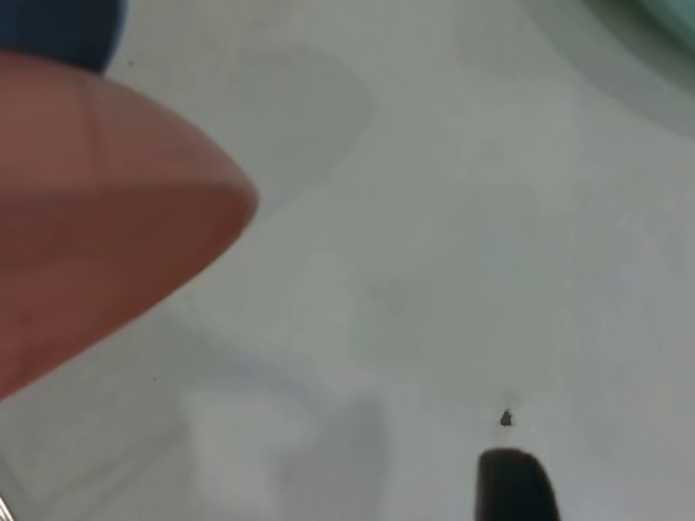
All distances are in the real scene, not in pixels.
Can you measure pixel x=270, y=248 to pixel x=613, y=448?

About 12.2 cm

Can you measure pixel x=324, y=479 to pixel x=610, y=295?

About 10.9 cm

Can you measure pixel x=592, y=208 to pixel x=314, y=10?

About 10.5 cm

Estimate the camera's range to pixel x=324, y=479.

About 28.0 cm

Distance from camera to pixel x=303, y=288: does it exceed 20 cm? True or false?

True

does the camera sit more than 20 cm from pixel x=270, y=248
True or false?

True

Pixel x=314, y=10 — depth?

About 30.1 cm

